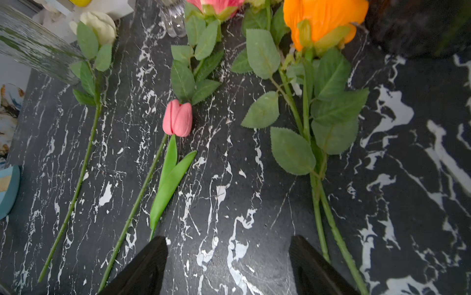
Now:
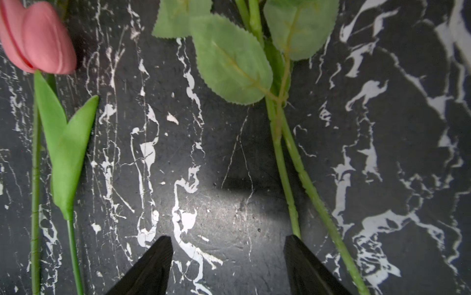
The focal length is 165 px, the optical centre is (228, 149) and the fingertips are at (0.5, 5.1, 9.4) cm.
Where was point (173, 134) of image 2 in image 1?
[241, 183]
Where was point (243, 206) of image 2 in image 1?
[285, 247]
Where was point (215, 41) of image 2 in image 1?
[284, 141]
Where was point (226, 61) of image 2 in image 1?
[288, 150]
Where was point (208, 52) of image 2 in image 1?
[279, 145]
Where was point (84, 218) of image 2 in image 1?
[160, 232]
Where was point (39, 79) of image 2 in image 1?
[173, 138]
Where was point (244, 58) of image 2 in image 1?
[299, 150]
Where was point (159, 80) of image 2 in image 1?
[238, 149]
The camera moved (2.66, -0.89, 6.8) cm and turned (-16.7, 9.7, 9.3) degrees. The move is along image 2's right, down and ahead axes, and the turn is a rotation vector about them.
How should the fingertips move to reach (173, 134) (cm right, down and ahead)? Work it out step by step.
In image 1: (241, 183)
Lens distortion: small
Corrected for the turn = (241, 183) rotated by (16.7, -9.7, -9.3) degrees = (214, 134)
Disparity in x = 214 - 173 = 41 px
Pixels from centre = 214 - 228 = -14 px
Depth = (focal length * move right - pixels from centre * move ahead) / disparity = (165 * 2.66 - (-14) * 6.8) / 41 = (438.9 - (-95.2)) / 41 = 534.1 / 41 = 13.0 cm
Right of the camera = (x - centre x) * depth / focal length = (173 - 228) * 13.0 / 165 = -4.3 cm
Down from the camera = (y - centre y) * depth / focal length = (134 - 149) * 13.0 / 165 = -1.2 cm
Offset = (right, down, depth) - fingertips = (-4.3, -1.2, 13.0) - (0.5, 5.1, 9.4) = (-4.8, -6.3, 3.6) cm
Between the fingers? no
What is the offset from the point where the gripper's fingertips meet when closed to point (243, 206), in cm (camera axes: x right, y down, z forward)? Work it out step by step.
In image 1: (285, 247)
Lens distortion: small, but non-square pixels can throw off triangulation
Depth by eye: about 12.5 cm
Right of the camera: about 1.1 cm
Down from the camera: about 4.1 cm
Offset = (right, down, depth) - fingertips = (1.1, 4.1, 12.5) - (0.5, 5.1, 9.4) = (0.6, -1.0, 3.1) cm
Between the fingers? no
